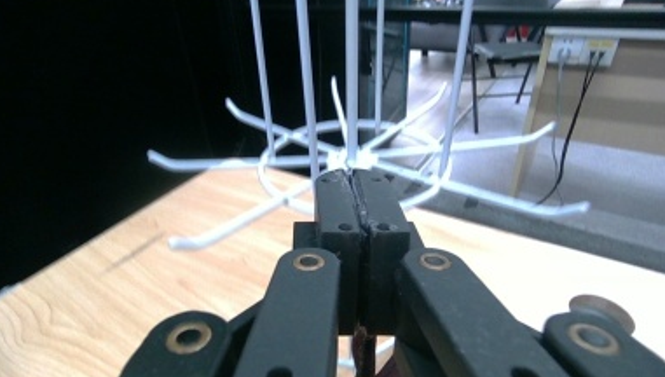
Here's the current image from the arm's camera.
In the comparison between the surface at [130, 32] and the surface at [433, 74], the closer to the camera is the surface at [130, 32].
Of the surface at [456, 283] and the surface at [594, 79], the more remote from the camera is the surface at [594, 79].
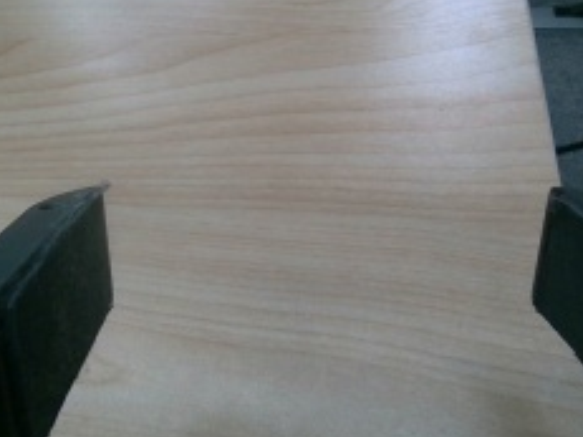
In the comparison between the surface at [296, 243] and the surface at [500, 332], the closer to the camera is the surface at [500, 332].
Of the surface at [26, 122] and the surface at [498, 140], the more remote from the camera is the surface at [26, 122].
